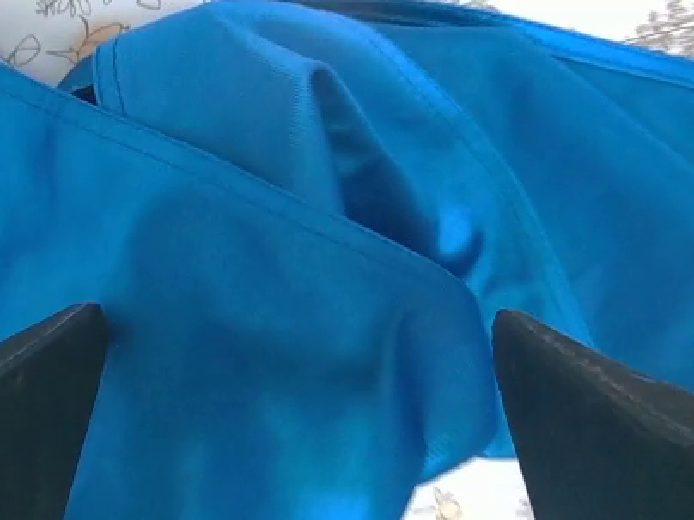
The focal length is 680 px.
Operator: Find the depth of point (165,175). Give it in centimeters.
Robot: Its depth is about 14.4 cm.
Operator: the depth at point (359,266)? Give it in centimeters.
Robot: It's roughly 15.2 cm from the lens.
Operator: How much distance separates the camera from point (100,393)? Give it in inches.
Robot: 5.9 in.
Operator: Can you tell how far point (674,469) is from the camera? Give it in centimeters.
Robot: Close to 8.2 cm.
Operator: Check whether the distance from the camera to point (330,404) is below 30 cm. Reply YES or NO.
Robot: YES
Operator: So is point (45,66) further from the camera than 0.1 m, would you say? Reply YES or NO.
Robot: YES
